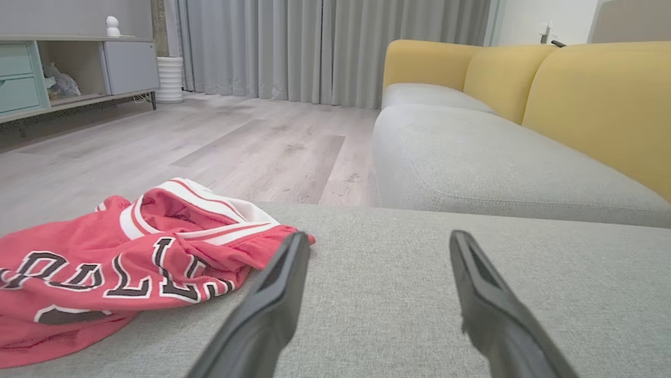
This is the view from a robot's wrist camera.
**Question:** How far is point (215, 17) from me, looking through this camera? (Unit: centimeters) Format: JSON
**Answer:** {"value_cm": 362.7}

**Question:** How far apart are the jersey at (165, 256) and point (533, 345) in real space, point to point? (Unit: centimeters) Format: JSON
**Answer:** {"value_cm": 25.3}

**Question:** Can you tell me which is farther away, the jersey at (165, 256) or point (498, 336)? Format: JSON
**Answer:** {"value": "jersey at (165, 256)"}

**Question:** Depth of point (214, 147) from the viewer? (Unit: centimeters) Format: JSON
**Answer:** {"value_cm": 201.0}

